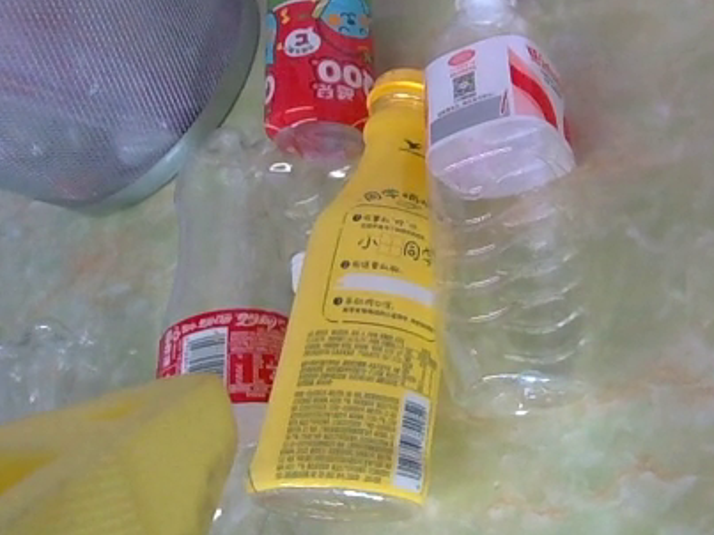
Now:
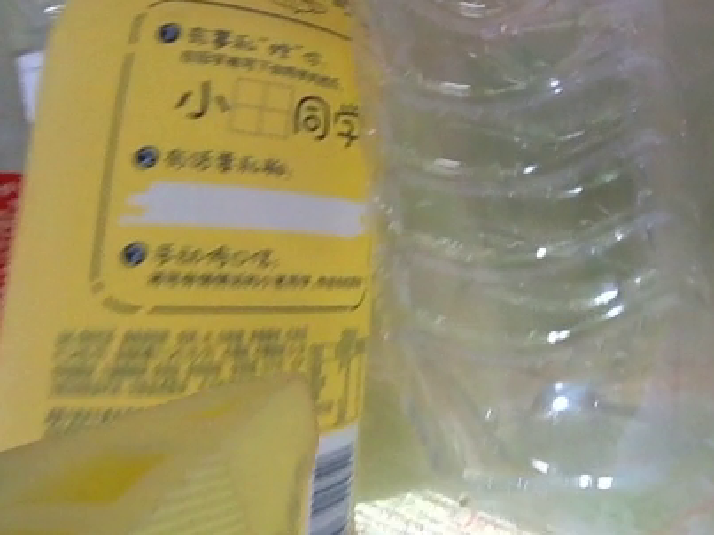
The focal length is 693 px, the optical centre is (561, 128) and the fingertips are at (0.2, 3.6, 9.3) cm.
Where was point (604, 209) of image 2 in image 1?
[548, 291]
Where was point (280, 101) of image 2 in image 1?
[398, 242]
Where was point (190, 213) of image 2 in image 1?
[359, 285]
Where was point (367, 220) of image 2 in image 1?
[435, 299]
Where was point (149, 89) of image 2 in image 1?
[348, 239]
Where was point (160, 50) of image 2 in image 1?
[353, 224]
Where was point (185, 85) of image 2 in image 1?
[361, 236]
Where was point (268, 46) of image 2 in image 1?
[394, 221]
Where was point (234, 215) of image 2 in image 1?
[377, 286]
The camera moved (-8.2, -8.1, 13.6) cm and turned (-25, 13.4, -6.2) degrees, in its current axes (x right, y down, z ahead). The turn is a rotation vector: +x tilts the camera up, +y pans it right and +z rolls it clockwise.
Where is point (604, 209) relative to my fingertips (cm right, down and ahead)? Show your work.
Match in image 1: (548, 291)
Lens distortion: small
With the camera's turn undone = (548, 291) rotated by (25, -13.4, 6.2) degrees = (379, -29)
Shift in y = -29 − 209 = -238 px
Pixels from centre = -29 − 128 = -157 px
Depth = (focal length × move down − pixels from centre × move ahead) / shift = (693 × (-8.1) − (-157) × 13.6) / (-238) = (-5613.3 − (-2135.2)) / (-238) = -3478.1 / (-238) = 14.6 cm
Right of the camera = (x − centre x) × depth / focal length = (604 − 561) × 14.6 / 693 = 0.9 cm
Down from the camera = (y − centre y) × depth / focal length = (209 − 128) × 14.6 / 693 = 1.7 cm
Offset = (right, down, depth) − fingertips = (0.9, 1.7, 14.6) − (0.2, 3.6, 9.3) = (0.7, -1.9, 5.3) cm
Would the fingertips close on that exact spot? no
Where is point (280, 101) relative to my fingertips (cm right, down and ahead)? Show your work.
Match in image 1: (398, 242)
Lens distortion: small
With the camera's turn undone = (398, 242) rotated by (25, -13.4, 6.2) degrees = (207, -102)
Shift in y = -102 − 101 = -203 px
Pixels from centre = -102 − 128 = -230 px
Depth = (focal length × move down − pixels from centre × move ahead) / shift = (693 × (-8.1) − (-230) × 13.6) / (-203) = (-5613.3 − (-3128)) / (-203) = -2485.3 / (-203) = 12.2 cm
Right of the camera = (x − centre x) × depth / focal length = (280 − 561) × 12.2 / 693 = -4.9 cm
Down from the camera = (y − centre y) × depth / focal length = (101 − 128) × 12.2 / 693 = -0.5 cm
Offset = (right, down, depth) − fingertips = (-4.9, -0.5, 12.2) − (0.2, 3.6, 9.3) = (-5.1, -4.1, 2.9) cm
Would the fingertips close on that exact spot? no
